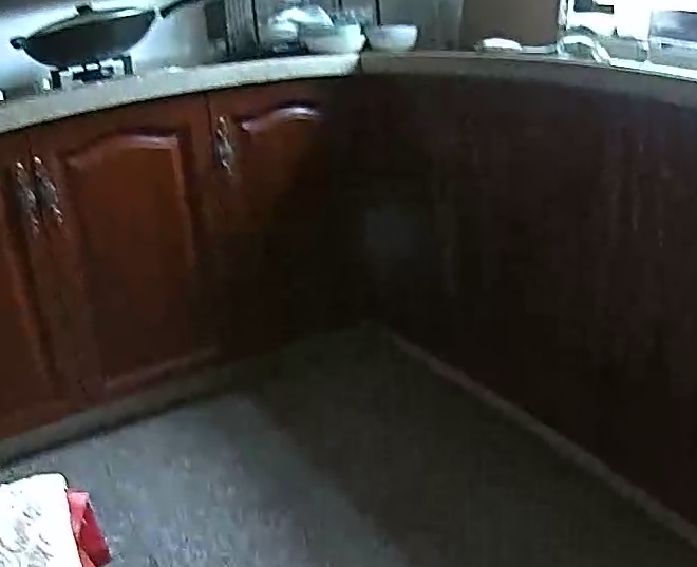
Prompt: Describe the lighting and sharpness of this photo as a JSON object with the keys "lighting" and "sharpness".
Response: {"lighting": "uneven, with deep shadow in the middle and right and bright light at the top right", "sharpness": "somewhat blurry"}

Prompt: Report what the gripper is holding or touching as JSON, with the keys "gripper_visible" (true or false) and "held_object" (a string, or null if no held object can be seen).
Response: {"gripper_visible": false, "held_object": null}

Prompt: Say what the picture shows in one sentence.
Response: A kitchen corner with reddish-brown wooden cabinets under a pale countertop that holds a dark pan on a stove and some bowls, above a grey floor with a white and red item at the lower left.

Prompt: How much distance separates the camera from pixel 326,308? Use meters. Roughly is fine.
Response: 1.8 metres

Prompt: Tell me the distance from the camera to pixel 576,152. Use meters. Roughly is fine.
Response: 1.1 metres

Prompt: Identify the one closer to the camera: pixel 346,300 or the grey floor at pixel 342,494.
Response: the grey floor at pixel 342,494

Prompt: From this vantage point, how far off is pixel 128,84? Use meters. Roughly is fine.
Response: 1.3 metres

